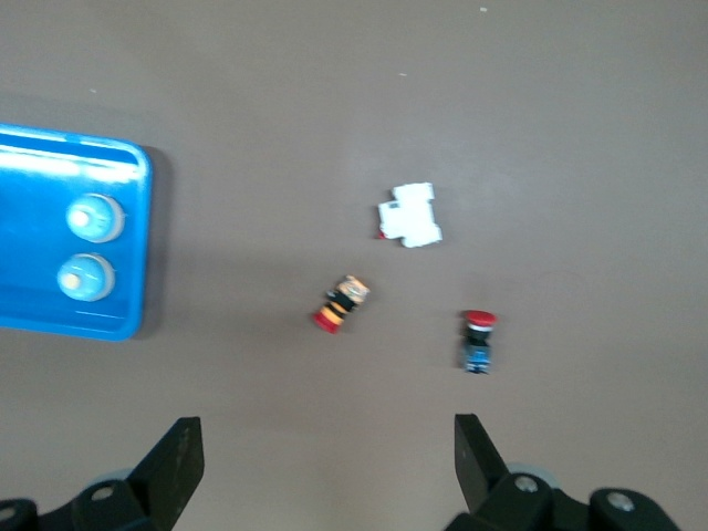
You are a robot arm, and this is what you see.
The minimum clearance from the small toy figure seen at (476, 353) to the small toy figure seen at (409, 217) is 10.6 cm.
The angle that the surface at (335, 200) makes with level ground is 0 deg.
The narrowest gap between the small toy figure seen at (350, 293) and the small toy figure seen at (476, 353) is 13.2 cm.
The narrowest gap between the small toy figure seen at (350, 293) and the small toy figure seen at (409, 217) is 6.3 cm.
